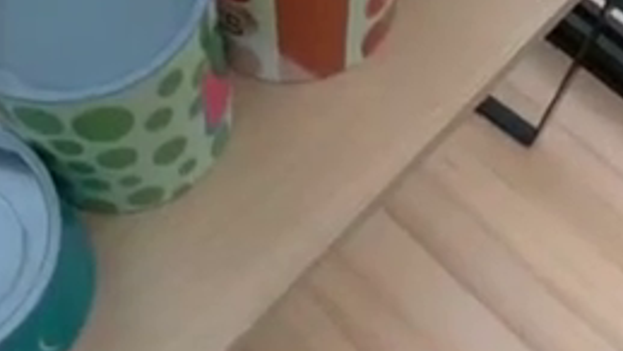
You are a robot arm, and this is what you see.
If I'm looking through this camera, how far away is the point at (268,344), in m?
about 0.344 metres
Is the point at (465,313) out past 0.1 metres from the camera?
yes
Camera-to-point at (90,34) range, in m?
about 0.177 metres
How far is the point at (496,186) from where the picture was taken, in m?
about 0.381 metres
